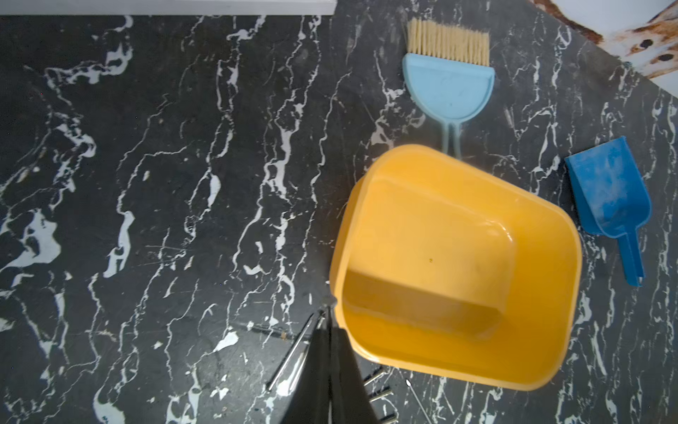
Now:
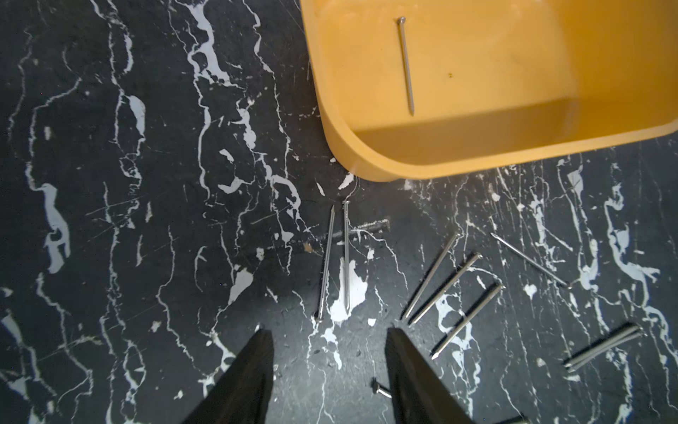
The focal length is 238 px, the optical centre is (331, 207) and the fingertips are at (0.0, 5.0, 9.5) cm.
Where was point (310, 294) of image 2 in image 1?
[270, 369]
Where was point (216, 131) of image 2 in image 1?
[259, 226]
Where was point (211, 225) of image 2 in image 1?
[226, 291]
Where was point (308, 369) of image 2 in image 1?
[245, 419]
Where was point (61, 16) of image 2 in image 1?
[193, 96]
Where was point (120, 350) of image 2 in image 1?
[126, 351]
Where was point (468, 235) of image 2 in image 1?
[391, 374]
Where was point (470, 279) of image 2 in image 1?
[379, 405]
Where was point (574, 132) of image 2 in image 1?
[487, 338]
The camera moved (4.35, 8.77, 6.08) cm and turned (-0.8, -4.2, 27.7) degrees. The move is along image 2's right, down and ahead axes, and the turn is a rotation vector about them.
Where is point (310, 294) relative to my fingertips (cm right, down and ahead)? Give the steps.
In image 1: (270, 369)
Lens distortion: small, but non-square pixels can throw off triangulation
Depth ≈ 16.1 cm
Right of the camera ≈ -1.5 cm
Down from the camera ≈ 5.5 cm
Offset = (right, down, depth) - fingertips = (-1.5, 5.5, 16.1) - (0.0, 5.0, 9.5) = (-1.5, 0.5, 6.6) cm
Between the fingers? no
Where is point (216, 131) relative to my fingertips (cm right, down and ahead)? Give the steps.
In image 1: (259, 226)
Lens distortion: small
Without the rotation = (259, 226) rotated by (0.8, 4.2, -27.7) degrees = (293, 249)
Shift in y = 249 - 131 = 118 px
Pixels from centre = 249 - 207 = 42 px
Depth = (focal length × move down - pixels from centre × move ahead) / shift = (238 × 8.77 - 42 × 6.08) / 118 = (2087.26 - 255.36) / 118 = 1831.9 / 118 = 15.5 cm
Right of the camera ≈ -7.6 cm
Down from the camera ≈ -4.7 cm
Offset = (right, down, depth) - fingertips = (-7.6, -4.7, 15.5) - (0.0, 5.0, 9.5) = (-7.6, -9.7, 6.0) cm
Between the fingers? no
